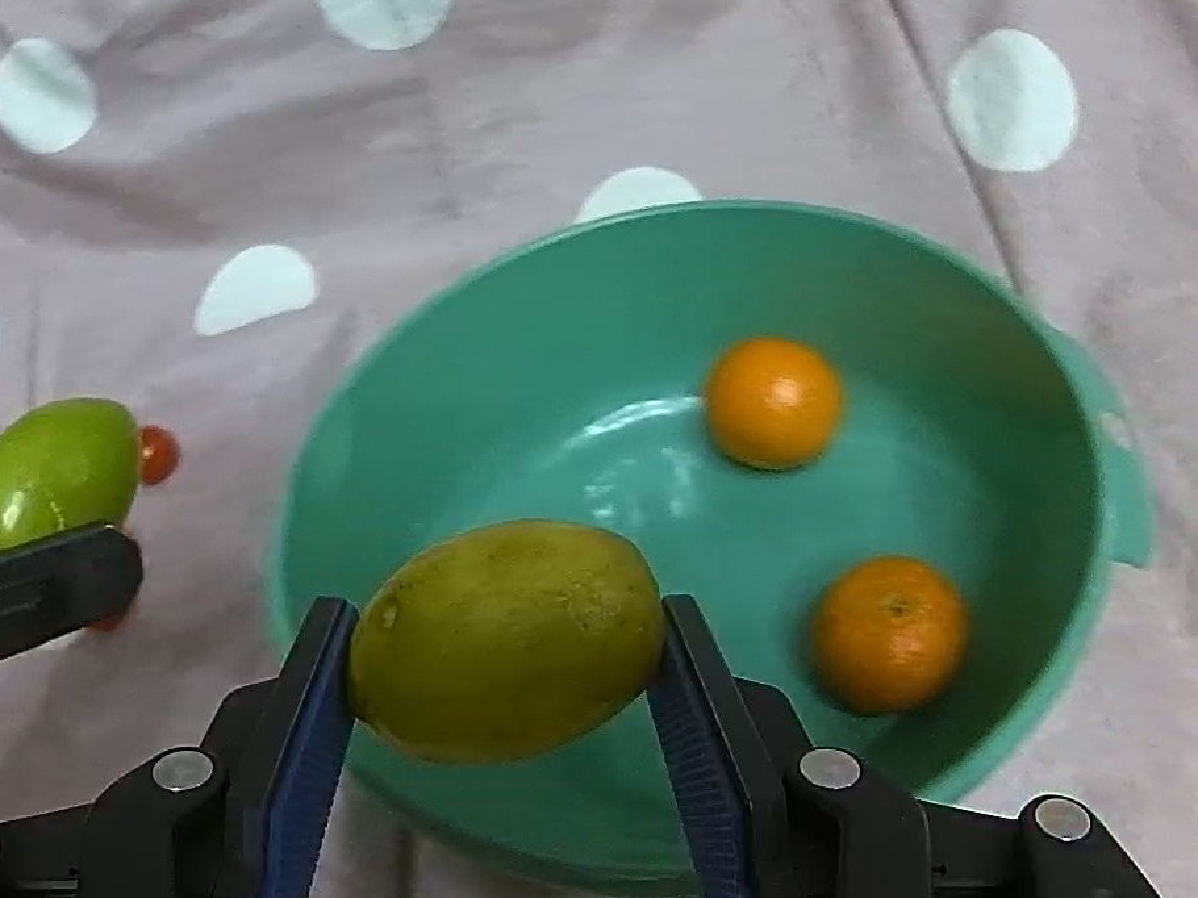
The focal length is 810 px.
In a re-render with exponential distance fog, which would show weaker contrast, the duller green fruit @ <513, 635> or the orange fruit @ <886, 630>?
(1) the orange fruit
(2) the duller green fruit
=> 1
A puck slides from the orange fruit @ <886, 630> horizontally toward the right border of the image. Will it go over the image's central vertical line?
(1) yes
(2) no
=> 2
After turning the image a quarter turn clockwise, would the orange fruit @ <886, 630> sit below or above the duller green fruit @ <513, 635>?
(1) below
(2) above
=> 1
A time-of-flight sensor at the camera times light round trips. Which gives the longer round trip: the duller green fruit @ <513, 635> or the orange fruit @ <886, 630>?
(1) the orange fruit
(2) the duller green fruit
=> 1
